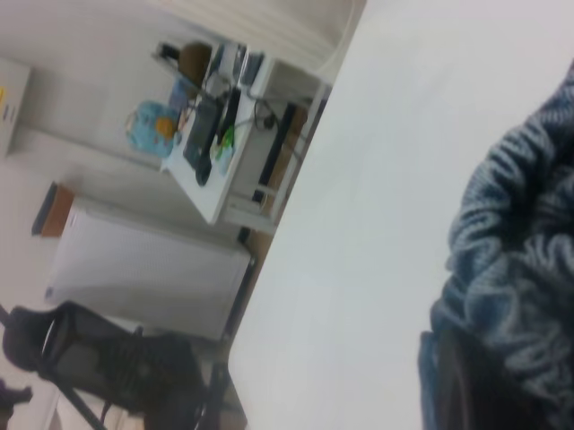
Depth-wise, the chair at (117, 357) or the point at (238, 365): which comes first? point at (238, 365)
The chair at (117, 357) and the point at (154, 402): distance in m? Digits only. 0.28
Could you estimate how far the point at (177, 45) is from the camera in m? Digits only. 2.74
